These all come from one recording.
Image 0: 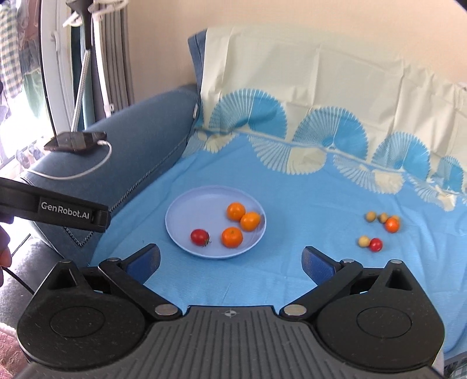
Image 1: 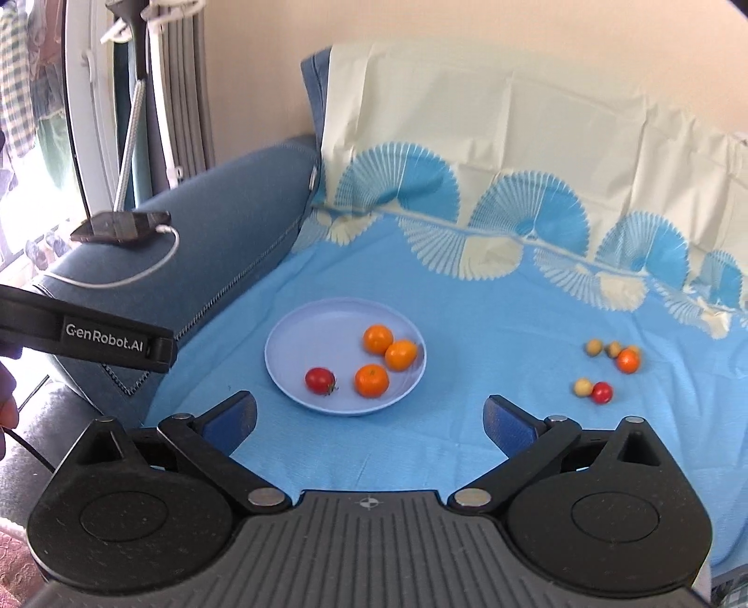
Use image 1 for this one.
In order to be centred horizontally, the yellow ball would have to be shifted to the left.
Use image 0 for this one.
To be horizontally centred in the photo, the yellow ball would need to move left.
